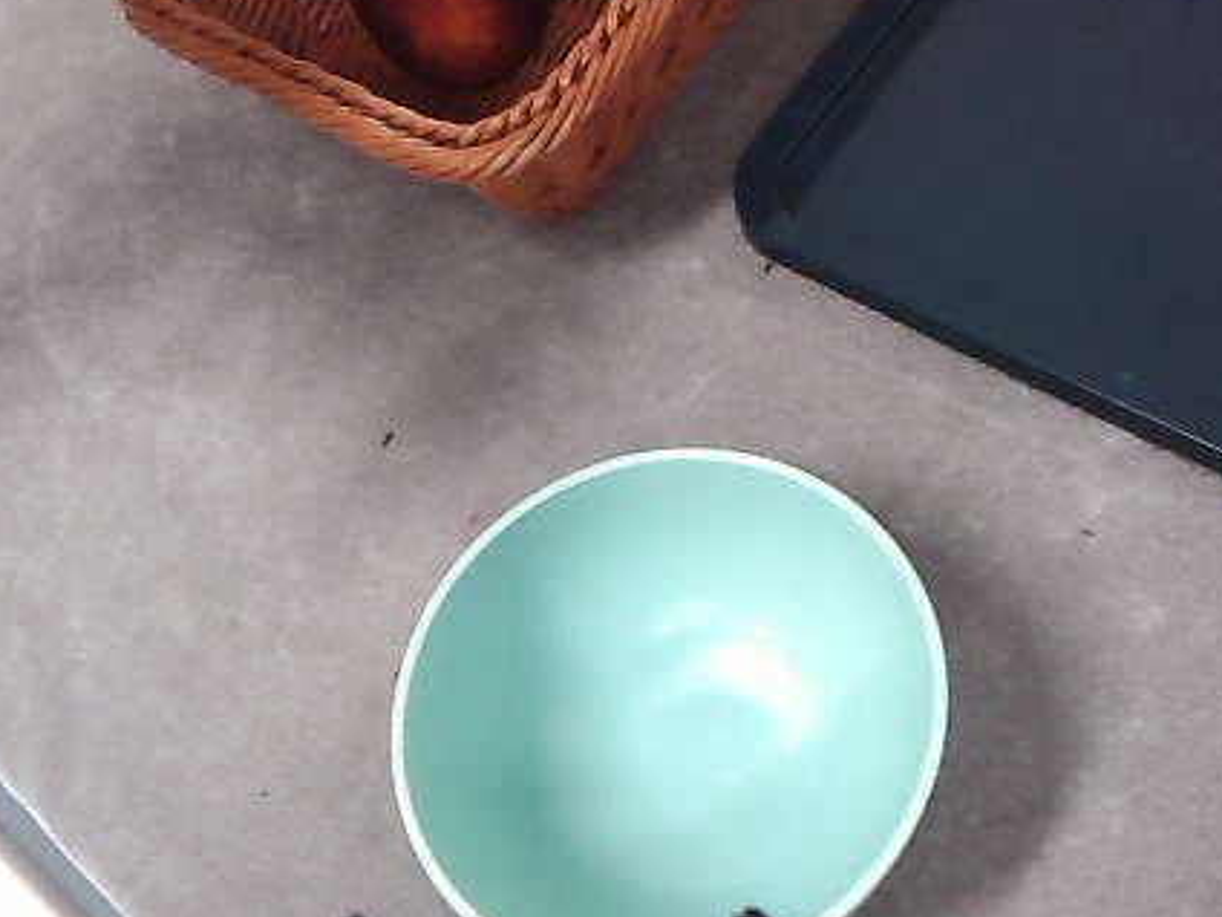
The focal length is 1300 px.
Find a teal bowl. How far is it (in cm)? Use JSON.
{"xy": [670, 722], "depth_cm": 32.9}
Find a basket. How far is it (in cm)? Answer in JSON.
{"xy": [534, 142], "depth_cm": 33.8}
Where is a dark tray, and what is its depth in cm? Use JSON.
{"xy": [1148, 180], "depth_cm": 33.9}
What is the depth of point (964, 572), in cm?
32.2
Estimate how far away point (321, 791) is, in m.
0.359
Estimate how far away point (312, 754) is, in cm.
36.4
